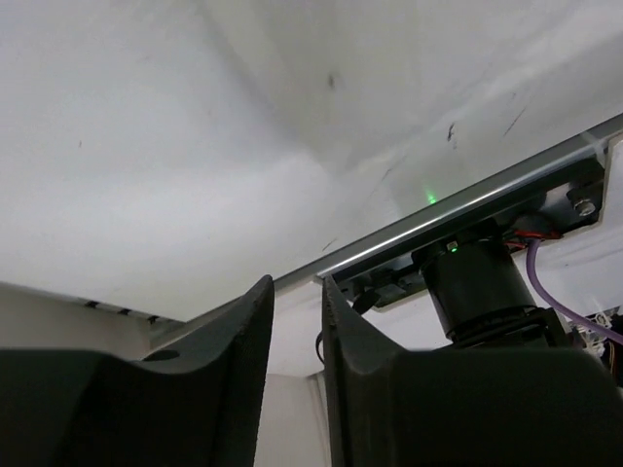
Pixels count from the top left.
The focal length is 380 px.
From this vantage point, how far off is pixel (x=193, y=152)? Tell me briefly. Somewhere near 0.174 metres.
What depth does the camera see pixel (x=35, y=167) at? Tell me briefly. Approximately 0.164 metres.
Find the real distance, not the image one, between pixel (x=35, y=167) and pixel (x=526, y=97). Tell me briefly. Estimated: 0.227 metres.
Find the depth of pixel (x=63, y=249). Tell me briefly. Roughly 0.218 metres from the viewpoint.
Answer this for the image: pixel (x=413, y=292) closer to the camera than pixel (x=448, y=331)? No
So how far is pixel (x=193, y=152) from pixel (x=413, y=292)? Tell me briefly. It comes to 0.250 metres.
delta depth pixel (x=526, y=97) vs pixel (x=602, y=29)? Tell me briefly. Just about 0.025 metres.
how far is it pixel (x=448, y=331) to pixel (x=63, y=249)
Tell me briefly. Around 0.245 metres.
